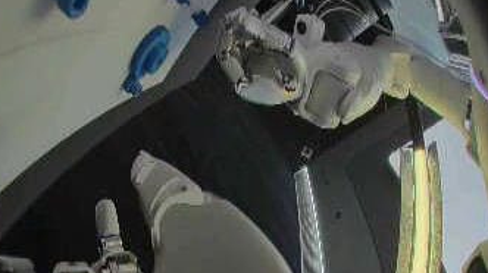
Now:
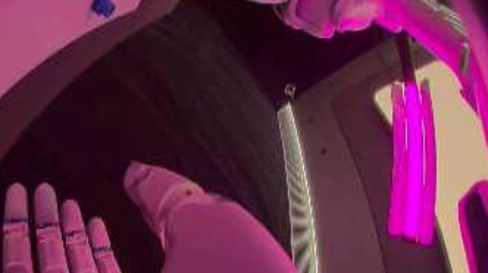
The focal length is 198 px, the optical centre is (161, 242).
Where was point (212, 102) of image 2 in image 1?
[230, 163]
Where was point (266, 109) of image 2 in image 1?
[283, 171]
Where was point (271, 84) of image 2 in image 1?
[288, 146]
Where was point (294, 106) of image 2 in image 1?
[311, 169]
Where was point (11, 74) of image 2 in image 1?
[54, 139]
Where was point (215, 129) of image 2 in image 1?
[231, 190]
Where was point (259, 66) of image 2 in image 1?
[277, 129]
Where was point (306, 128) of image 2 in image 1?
[321, 191]
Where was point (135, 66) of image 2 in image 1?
[161, 123]
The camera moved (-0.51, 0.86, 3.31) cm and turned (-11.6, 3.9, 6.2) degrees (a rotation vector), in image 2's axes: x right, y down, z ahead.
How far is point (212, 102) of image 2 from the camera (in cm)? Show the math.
In image 1: (230, 163)
Lens distortion: too large to triangulate
Depth ≈ 122.0 cm
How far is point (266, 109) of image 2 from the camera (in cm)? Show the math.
In image 1: (283, 171)
Lens distortion: too large to triangulate
Depth ≈ 184.6 cm
